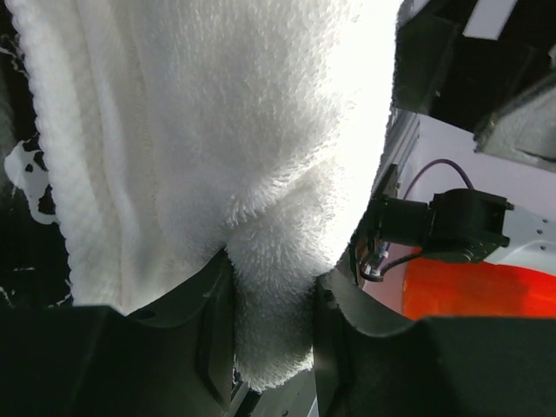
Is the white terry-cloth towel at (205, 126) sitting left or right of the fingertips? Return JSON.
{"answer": "left"}
